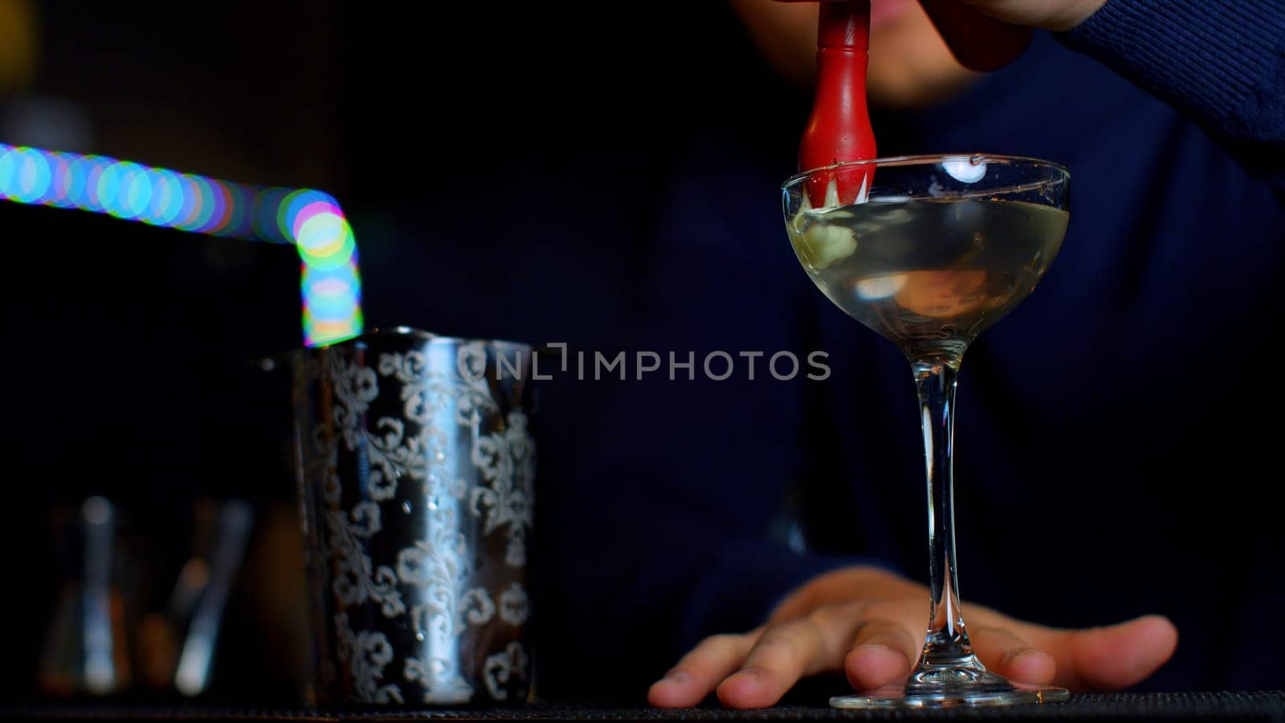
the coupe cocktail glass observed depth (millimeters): 572
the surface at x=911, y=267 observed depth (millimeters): 561
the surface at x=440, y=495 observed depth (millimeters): 602
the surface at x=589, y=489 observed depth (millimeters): 852
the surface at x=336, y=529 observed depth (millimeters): 606
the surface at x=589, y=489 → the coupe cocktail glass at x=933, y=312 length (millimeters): 312
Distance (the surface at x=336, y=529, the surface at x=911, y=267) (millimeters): 204
